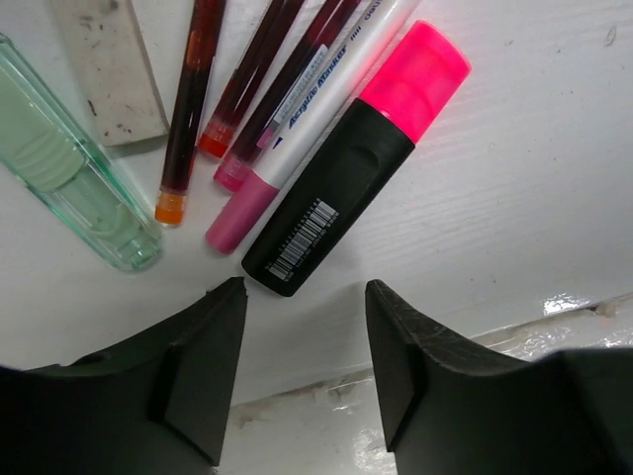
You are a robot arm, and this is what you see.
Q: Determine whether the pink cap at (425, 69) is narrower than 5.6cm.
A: Yes.
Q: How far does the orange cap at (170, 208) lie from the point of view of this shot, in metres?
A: That's 0.139m.
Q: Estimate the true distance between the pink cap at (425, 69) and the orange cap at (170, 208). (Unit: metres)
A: Somewhere around 0.100m.
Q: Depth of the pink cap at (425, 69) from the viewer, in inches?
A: I'd estimate 5.0in.
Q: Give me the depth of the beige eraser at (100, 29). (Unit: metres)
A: Close to 0.116m.
